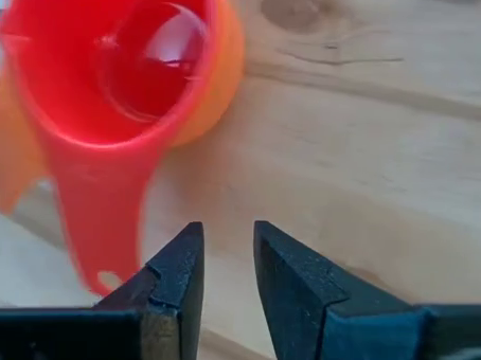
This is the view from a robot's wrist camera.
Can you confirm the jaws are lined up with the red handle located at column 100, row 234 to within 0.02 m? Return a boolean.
False
